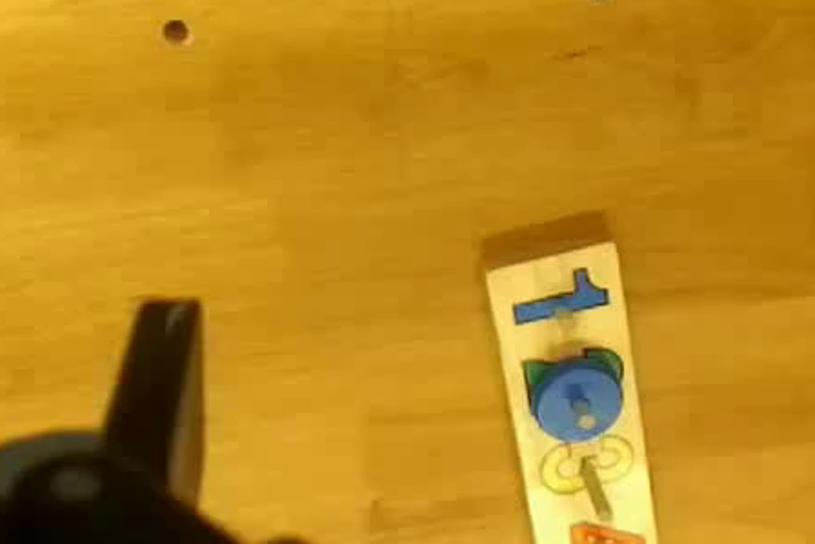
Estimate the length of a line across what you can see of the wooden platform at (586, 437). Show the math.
Physical size: about 5.5 cm
Edges: (517, 450), (643, 428)
Size in the image = sqrt((643 - 517)^2 + (450 - 428)^2) = 128 px
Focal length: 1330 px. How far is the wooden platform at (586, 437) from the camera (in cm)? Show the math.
Depth = focal length * physical size / size in the image = 1330 * 5.5 / 128 = 57.1 cm
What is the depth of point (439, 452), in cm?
57.7
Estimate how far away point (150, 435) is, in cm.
12.4
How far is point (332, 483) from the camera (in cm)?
57.9
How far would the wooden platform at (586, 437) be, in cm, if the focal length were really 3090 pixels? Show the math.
Depth = focal length * physical size / size in the image = 3090 * 5.5 / 128 = 132.8 cm
